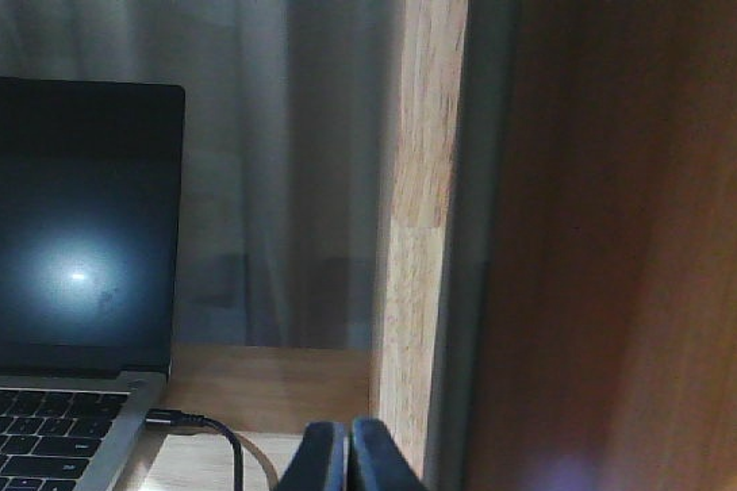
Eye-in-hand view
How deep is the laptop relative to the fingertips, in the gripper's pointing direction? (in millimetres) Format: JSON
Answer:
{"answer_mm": 392}
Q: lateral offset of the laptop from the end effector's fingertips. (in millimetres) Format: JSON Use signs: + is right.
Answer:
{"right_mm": -209}
